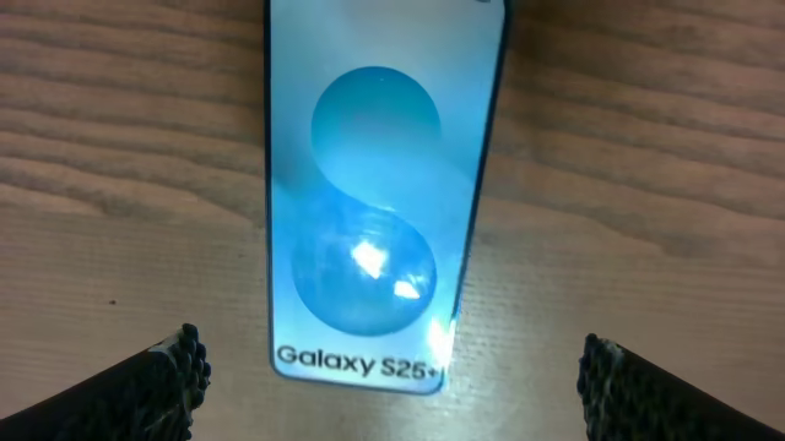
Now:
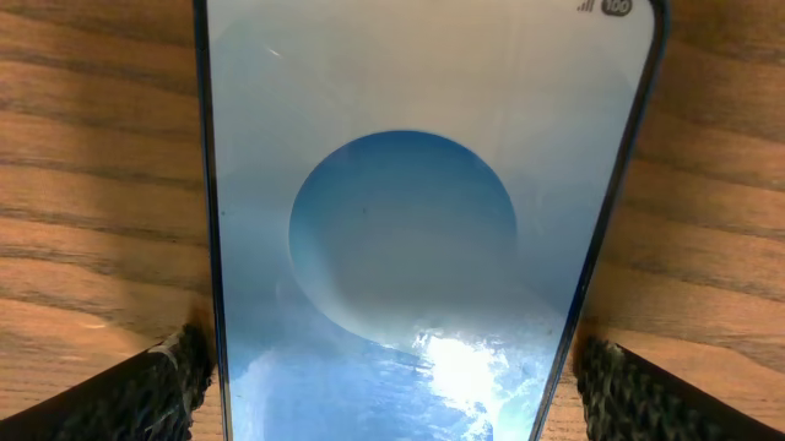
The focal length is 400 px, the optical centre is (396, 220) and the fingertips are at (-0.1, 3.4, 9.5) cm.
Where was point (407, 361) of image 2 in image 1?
[380, 216]
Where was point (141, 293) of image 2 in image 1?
[221, 176]
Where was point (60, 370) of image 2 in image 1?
[166, 231]
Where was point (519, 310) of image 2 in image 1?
[443, 179]
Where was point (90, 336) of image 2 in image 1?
[186, 206]
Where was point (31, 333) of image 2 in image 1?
[151, 205]
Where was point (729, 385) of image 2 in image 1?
[594, 245]
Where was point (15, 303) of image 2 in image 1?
[144, 184]
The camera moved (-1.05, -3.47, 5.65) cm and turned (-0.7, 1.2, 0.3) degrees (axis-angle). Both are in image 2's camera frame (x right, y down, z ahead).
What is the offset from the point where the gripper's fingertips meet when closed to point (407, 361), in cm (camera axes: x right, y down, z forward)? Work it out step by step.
In image 1: (380, 216)
Lens distortion: small
Without the rotation = (380, 216) rotated by (0.7, -1.2, -0.3) degrees = (372, 211)
Parallax in y = 211 - 361 = -150 px
Pixels from centre = 211 - 220 = -9 px
Depth = (focal length * move down - pixels from centre * move ahead) / parallax = (400 * (-3.47) - (-9) * 5.65) / (-150) = (-1388 - (-50.85)) / (-150) = -1337.15 / (-150) = 8.9 cm
Right of the camera = (x - centre x) * depth / focal length = (407 - 396) * 8.9 / 400 = 0.2 cm
Down from the camera = (y - centre y) * depth / focal length = (361 - 220) * 8.9 / 400 = 3.1 cm
From the fingertips = (right, down, depth) - fingertips = (0.2, 3.1, 8.9) - (-0.1, 3.4, 9.5) = (0.3, -0.3, -0.6) cm
Is that point where the fingertips would close? yes
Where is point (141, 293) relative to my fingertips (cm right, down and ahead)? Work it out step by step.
In image 1: (221, 176)
Lens distortion: small
Without the rotation = (221, 176) rotated by (0.7, -1.2, -0.3) degrees = (210, 172)
Parallax in y = 172 - 293 = -121 px
Pixels from centre = 172 - 220 = -48 px
Depth = (focal length * move down - pixels from centre * move ahead) / parallax = (400 * (-3.47) - (-48) * 5.65) / (-121) = (-1388 - (-271.2)) / (-121) = -1116.8 / (-121) = 9.2 cm
Right of the camera = (x - centre x) * depth / focal length = (141 - 396) * 9.2 / 400 = -5.9 cm
Down from the camera = (y - centre y) * depth / focal length = (293 - 220) * 9.2 / 400 = 1.7 cm
From the fingertips = (right, down, depth) - fingertips = (-5.9, 1.7, 9.2) - (-0.1, 3.4, 9.5) = (-5.8, -1.7, -0.3) cm
Is that point where the fingertips would close? no
